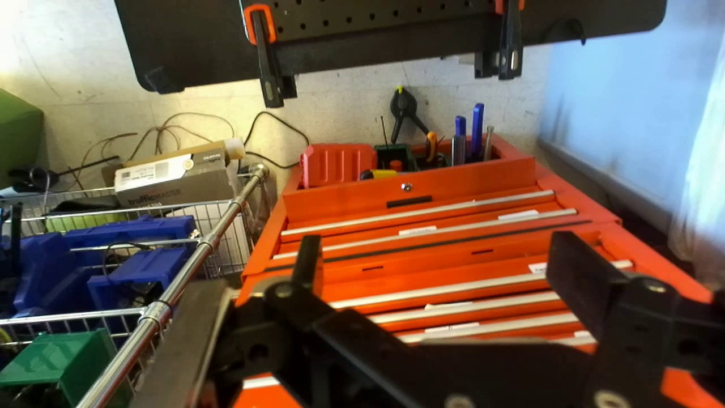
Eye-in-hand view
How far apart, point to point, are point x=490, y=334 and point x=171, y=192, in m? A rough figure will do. Around 0.97 m.
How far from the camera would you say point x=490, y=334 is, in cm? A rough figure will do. Around 50 cm.
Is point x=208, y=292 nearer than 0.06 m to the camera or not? No.
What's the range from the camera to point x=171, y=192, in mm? Around 1156 mm.
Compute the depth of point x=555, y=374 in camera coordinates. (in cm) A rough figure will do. Around 8 cm.
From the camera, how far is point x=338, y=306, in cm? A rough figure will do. Around 10 cm.
